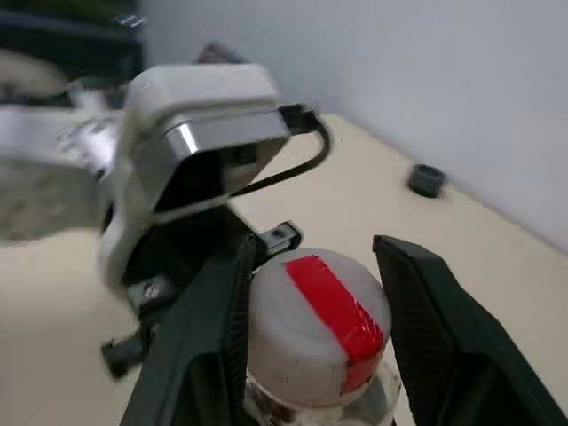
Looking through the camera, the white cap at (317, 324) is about 8.2 centimetres away.
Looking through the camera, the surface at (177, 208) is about 13.6 centimetres away.
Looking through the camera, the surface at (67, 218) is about 18.5 centimetres away.
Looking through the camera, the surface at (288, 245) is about 17.3 centimetres away.
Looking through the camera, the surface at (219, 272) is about 7.9 centimetres away.
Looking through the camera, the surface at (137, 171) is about 11.5 centimetres away.
